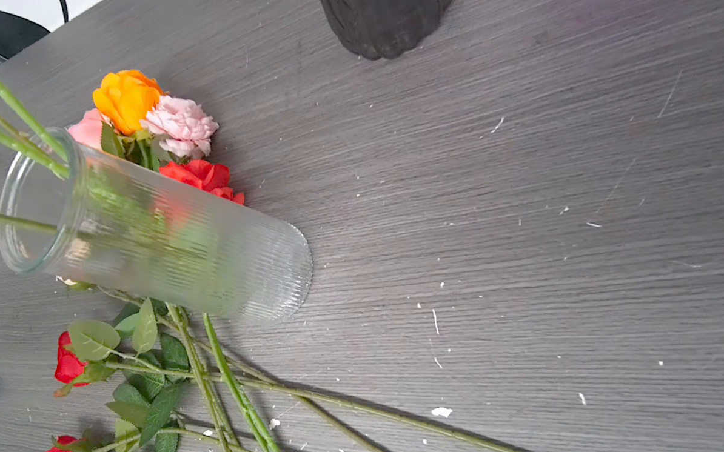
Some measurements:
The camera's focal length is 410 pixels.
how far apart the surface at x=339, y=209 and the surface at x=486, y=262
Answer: Around 12.3 centimeters
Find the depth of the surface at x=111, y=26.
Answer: Around 55.4 centimeters
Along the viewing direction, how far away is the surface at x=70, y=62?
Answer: Around 58.0 centimeters
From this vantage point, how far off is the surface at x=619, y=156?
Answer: Around 27.8 centimeters
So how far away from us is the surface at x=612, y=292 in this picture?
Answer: Around 25.8 centimeters
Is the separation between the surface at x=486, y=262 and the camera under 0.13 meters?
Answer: No
